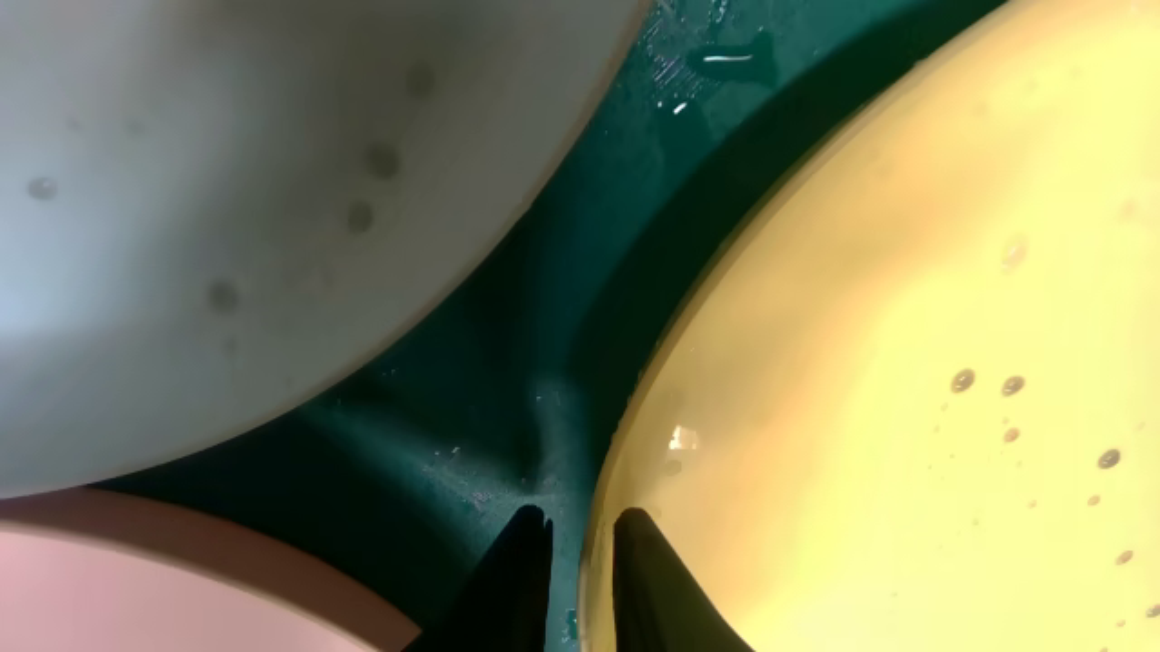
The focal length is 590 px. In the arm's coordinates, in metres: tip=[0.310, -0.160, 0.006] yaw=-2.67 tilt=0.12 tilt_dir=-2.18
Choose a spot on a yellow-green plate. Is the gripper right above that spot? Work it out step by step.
Yellow-green plate: at (907, 363)
Spot straight below the gripper: (571, 496)
Gap right in the image ≈ 0.056 m
Gap up in the image ≈ 0.025 m
Image right, in the arm's axes = (cos(yaw), sin(yaw)) = (cos(-2.67), sin(-2.67)) = (-0.891, -0.454)
Image up, in the arm's axes = (-sin(yaw), cos(yaw)) = (0.454, -0.891)
Move = gap right · image right + gap up · image up = 0.056 · (-0.891, -0.454) + 0.025 · (0.454, -0.891) = (-0.039, -0.048) m
New position = tip + move = (0.310, -0.160) + (-0.039, -0.048) = (0.271, -0.208) m
Length of the move = √((-0.039)² + (-0.048)²) = 0.062 m
Lined up (within 0.02 m)? 0.062 ≥ 0.02, so no
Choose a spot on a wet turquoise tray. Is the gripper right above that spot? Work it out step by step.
Wet turquoise tray: at (526, 326)
Spot straight below the gripper: (571, 496)
Gap right in the image ≈ -0.007 m
Gap up in the image ≈ 0.033 m
Image right, in the arm's axes = (cos(yaw), sin(yaw)) = (cos(-2.67), sin(-2.67)) = (-0.891, -0.454)
Image up, in the arm's axes = (-sin(yaw), cos(yaw)) = (0.454, -0.891)
Move = gap right · image right + gap up · image up = -0.007 · (-0.891, -0.454) + 0.033 · (0.454, -0.891) = (0.021, -0.026) m
New position = tip + move = (0.310, -0.160) + (0.021, -0.026) = (0.331, -0.186) m
Length of the move = √(0.021² + (-0.026)²) = 0.033 m
Lined up (within 0.02 m)? 0.033 ≥ 0.02, so no
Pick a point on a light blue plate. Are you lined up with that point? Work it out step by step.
Light blue plate: at (254, 200)
Spot straight below the gripper: (571, 496)
Gap right in the image ≈ -0.043 m
Gap up in the image ≈ 0.053 m
Image right, in the arm's axes = (cos(yaw), sin(yaw)) = (cos(-2.67), sin(-2.67)) = (-0.891, -0.454)
Image up, in the arm's axes = (-sin(yaw), cos(yaw)) = (0.454, -0.891)
Move = gap right · image right + gap up · image up = -0.043 · (-0.891, -0.454) + 0.053 · (0.454, -0.891) = (0.062, -0.028) m
New position = tip + move = (0.310, -0.160) + (0.062, -0.028) = (0.372, -0.188) m
Length of the move = √(0.062² + (-0.028)²) = 0.068 m
Lined up (within 0.02 m)? 0.068 ≥ 0.02, so no
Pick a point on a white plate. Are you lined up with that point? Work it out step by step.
White plate: at (200, 236)
Spot straight below the gripper: (571, 496)
Gap right in the image ≈ -0.050 m
Gap up in the image ≈ 0.049 m
Image right, in the arm's axes = (cos(yaw), sin(yaw)) = (cos(-2.67), sin(-2.67)) = (-0.891, -0.454)
Image up, in the arm's axes = (-sin(yaw), cos(yaw)) = (0.454, -0.891)
Move = gap right · image right + gap up · image up = -0.050 · (-0.891, -0.454) + 0.049 · (0.454, -0.891) = (0.067, -0.021) m
New position = tip + move = (0.310, -0.160) + (0.067, -0.021) = (0.377, -0.181) m
Length of the move = √(0.067² + (-0.021)²) = 0.070 m
Lined up (within 0.02 m)? 0.070 ≥ 0.02, so no
